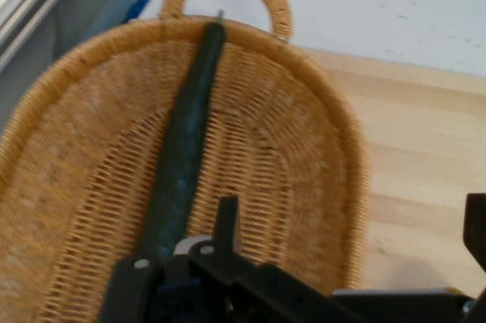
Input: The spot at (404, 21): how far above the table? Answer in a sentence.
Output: Its height is 0.0 cm.
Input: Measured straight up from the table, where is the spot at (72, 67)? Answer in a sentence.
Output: Its height is 8.2 cm.
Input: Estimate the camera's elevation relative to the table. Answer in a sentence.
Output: The camera is at 41.0 cm.
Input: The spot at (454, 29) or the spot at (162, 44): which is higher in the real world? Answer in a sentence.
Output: It's the spot at (162, 44).
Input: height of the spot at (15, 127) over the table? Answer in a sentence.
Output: It's 8.4 cm up.
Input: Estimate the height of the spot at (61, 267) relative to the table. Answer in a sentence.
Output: It's 1.8 cm up.
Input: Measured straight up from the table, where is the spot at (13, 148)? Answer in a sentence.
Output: Its height is 7.7 cm.
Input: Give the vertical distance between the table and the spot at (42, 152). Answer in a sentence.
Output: It's 5.1 cm up.
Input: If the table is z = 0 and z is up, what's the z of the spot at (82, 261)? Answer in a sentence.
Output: Its height is 1.6 cm.
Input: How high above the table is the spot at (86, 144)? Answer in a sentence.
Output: Its height is 2.9 cm.
